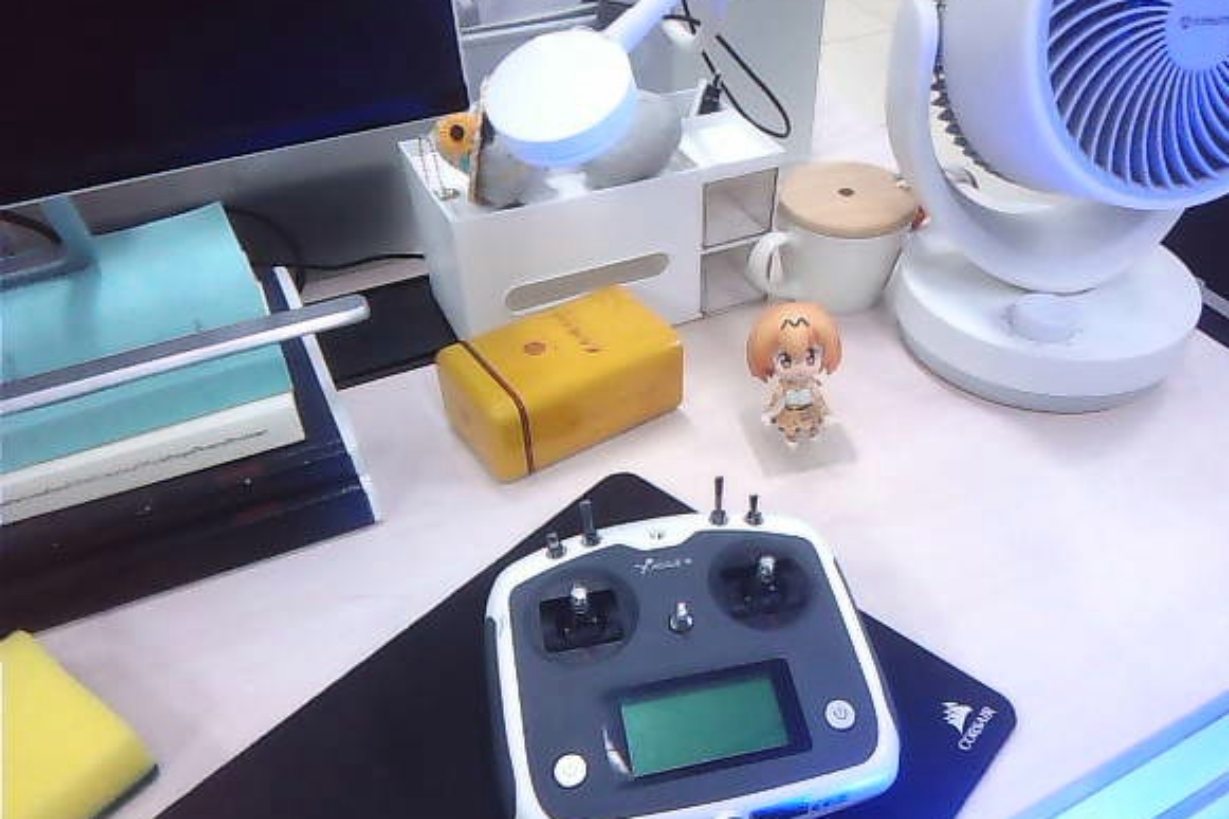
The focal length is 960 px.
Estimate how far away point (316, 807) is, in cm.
43.2
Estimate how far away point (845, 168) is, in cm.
73.5
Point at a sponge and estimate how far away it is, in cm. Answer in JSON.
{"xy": [72, 756], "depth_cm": 41.9}
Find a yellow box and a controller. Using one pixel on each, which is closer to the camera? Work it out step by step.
Yellow box: at (553, 384), depth ~ 57.0 cm
Controller: at (688, 697), depth ~ 42.1 cm
Compare the depths: 42.1 < 57.0
Closer to the camera: controller
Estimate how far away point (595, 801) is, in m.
0.392
